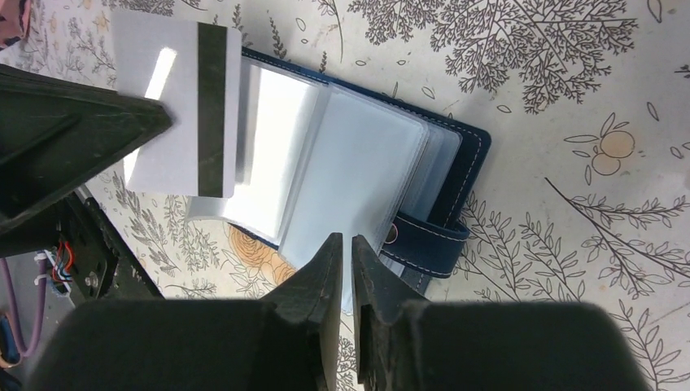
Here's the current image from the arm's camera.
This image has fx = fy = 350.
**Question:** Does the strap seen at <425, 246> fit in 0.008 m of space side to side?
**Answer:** No.

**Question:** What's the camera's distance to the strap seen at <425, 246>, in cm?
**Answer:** 14.4

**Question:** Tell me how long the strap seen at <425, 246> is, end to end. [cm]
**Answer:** 3.0

